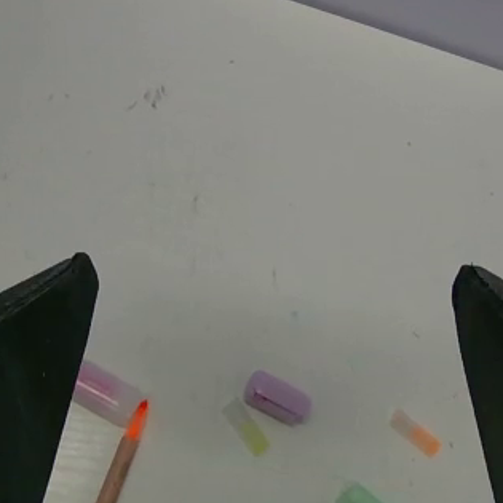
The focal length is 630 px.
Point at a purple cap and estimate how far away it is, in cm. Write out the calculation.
Location: (272, 396)
Edges: (247, 383), (308, 414)
Apparent span = sqrt((308 - 247)**2 + (414 - 383)**2) = 68 px
Actual span ~ 5.0 cm
Depth = focal length * actual span / apparent span = 630 * 5.0 / 68 = 46.3 cm
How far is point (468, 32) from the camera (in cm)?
68.5
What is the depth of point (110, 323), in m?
0.436
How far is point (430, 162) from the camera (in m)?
0.612
